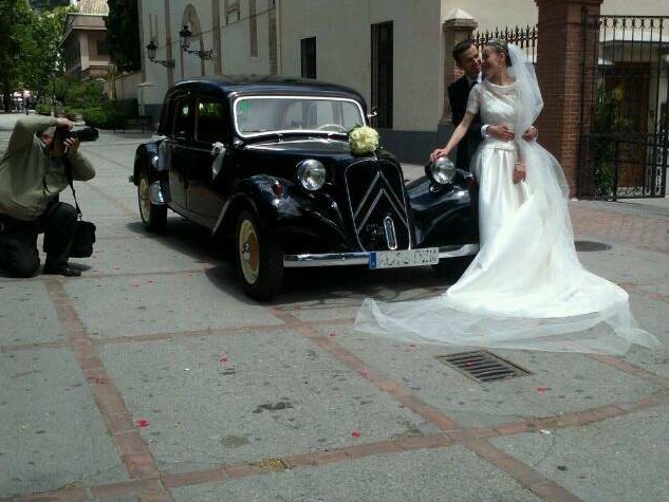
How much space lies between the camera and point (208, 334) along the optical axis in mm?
5794

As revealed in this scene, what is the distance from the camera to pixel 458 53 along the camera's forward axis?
7094 mm

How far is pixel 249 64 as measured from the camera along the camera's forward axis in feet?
94.5

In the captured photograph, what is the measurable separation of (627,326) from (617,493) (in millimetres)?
2482

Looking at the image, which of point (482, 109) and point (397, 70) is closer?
point (482, 109)

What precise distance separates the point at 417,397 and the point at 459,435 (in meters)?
0.55

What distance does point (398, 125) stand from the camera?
63.0 feet

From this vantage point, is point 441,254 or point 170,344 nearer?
point 170,344

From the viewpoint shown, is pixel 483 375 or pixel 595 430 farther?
pixel 483 375

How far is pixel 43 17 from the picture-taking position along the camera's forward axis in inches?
2999

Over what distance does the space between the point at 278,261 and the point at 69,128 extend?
2391 millimetres

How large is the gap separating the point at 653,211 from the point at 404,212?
6957mm

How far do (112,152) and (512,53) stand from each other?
20.0 meters

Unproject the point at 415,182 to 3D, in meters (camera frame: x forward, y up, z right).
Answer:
(7.41, 0.63, 0.74)

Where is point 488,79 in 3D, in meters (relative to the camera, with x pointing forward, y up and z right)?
(6.92, 1.47, 1.32)

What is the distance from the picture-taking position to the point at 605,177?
14.2m

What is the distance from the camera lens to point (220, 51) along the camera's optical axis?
3218 cm

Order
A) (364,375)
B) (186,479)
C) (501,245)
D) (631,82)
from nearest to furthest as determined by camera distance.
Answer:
(186,479)
(364,375)
(501,245)
(631,82)

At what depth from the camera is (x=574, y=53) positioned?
43.3 ft

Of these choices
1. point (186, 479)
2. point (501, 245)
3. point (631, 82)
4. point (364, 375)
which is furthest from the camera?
point (631, 82)

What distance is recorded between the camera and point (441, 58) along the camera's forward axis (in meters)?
17.1

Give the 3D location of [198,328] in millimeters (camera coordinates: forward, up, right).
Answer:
(5954, -560, -989)

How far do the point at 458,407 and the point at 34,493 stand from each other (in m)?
2.17
